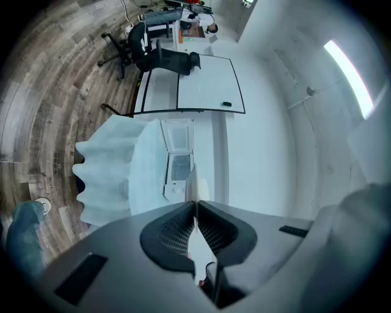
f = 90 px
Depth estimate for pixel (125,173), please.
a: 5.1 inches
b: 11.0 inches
b: 11.0 inches
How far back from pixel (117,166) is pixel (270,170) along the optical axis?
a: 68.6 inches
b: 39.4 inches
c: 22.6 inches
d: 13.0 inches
b: 39.4 inches
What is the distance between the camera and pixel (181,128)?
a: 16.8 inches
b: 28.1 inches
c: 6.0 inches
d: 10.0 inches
b: 28.1 inches
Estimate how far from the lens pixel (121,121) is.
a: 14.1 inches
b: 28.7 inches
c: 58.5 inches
a: 14.1 inches
